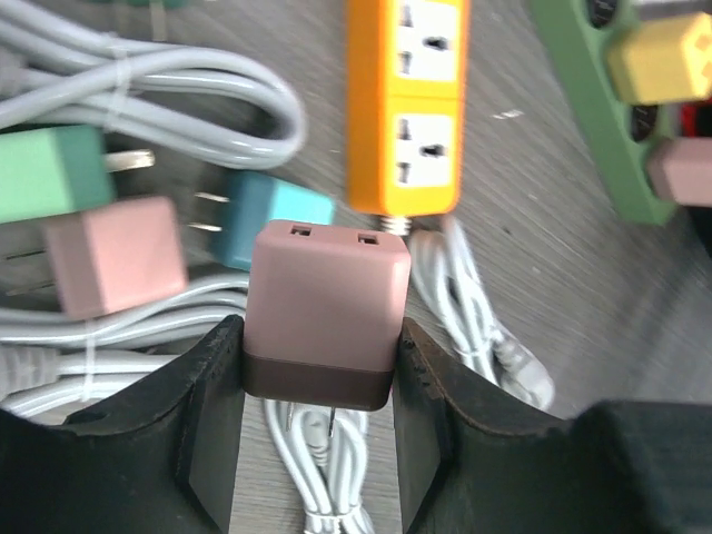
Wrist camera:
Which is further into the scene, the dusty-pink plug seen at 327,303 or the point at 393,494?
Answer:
The point at 393,494
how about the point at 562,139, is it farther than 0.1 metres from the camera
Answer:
Yes
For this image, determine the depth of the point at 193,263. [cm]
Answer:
21.2 centimetres
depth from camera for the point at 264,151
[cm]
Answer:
18.2 centimetres
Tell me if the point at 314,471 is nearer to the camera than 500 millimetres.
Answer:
Yes
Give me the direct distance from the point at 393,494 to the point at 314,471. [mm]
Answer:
92 millimetres
